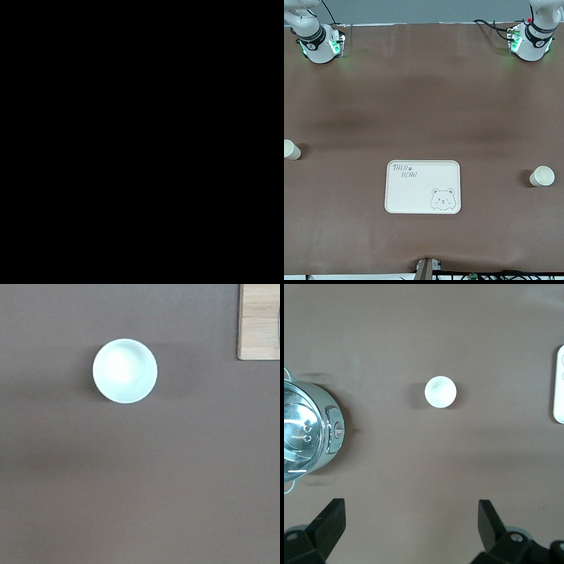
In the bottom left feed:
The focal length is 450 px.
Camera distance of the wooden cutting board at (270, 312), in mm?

about 590 mm

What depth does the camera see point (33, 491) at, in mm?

about 647 mm

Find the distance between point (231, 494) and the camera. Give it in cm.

about 66 cm

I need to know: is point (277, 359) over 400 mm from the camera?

yes

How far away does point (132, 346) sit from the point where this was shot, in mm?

about 553 mm

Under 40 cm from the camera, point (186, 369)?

no

